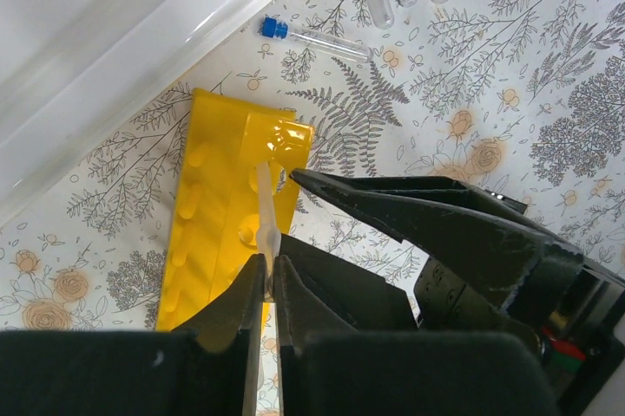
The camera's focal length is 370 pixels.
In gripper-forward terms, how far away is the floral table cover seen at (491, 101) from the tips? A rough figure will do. 18 centimetres
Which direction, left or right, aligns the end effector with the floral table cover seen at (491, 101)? Right
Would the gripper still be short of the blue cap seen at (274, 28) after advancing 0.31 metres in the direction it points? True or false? False
